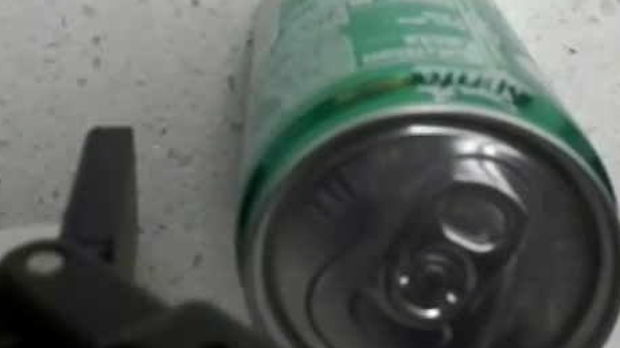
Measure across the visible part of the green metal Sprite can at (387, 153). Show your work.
True size ≈ 4.9 cm
Edges: (244, 161), (587, 142)
Size in the image = √((587 - 244)² + (161 - 142)²) = 344 px
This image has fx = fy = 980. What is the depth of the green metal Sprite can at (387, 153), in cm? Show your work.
Depth = focal length × true size / size in the image = 980 × 4.9 / 344 = 14.0 cm
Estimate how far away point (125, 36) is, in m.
0.242
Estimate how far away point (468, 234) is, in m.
0.138
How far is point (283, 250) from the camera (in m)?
0.142
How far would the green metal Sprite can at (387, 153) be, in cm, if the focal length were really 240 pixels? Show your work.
Depth = focal length × true size / size in the image = 240 × 4.9 / 344 = 3.4 cm
